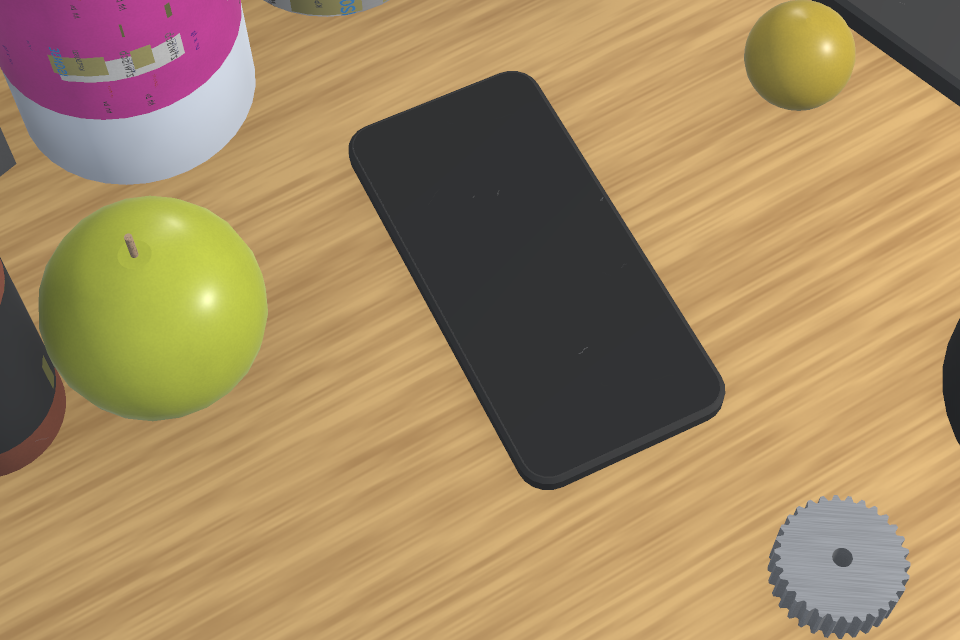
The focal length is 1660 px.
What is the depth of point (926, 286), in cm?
58.0
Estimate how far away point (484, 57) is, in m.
0.630
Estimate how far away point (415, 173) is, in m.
0.595
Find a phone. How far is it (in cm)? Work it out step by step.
Position in the image: (535, 280)
Edges: (439, 326), (625, 224)
Apparent size = √((625 - 439)² + (326 - 224)²) = 212 px
True size ≈ 7.6 cm
Depth = focal length · true size / apparent size = 1660 · 7.6 / 212 = 59.5 cm
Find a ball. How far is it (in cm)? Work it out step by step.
Position in the image: (799, 55)
Edges: (744, 55), (855, 55)
Apparent size = 855 - 744 = 111 px
True size ≈ 3.9 cm
Depth = focal length · true size / apparent size = 1660 · 3.9 / 111 = 58.3 cm
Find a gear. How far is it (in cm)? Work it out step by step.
Position in the image: (838, 566)
Edges: (777, 536), (899, 597)
Apparent size = √((899 - 777)² + (597 - 536)²) = 136 px
True size ≈ 4.1 cm
Depth = focal length · true size / apparent size = 1660 · 4.1 / 136 = 50.0 cm
